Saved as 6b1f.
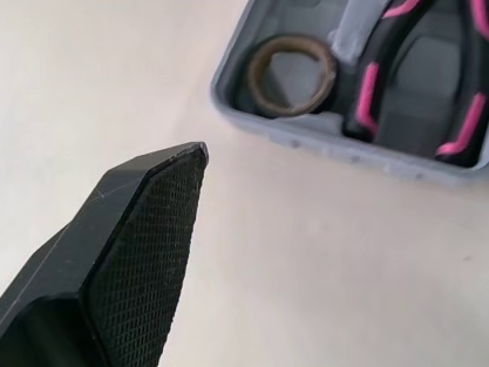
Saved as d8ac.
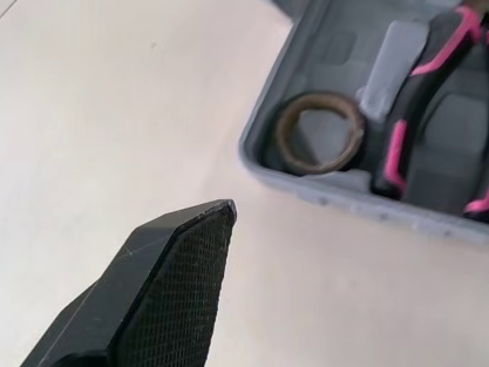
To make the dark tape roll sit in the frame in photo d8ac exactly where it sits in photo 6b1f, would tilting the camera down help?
yes
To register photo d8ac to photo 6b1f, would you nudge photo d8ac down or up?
up
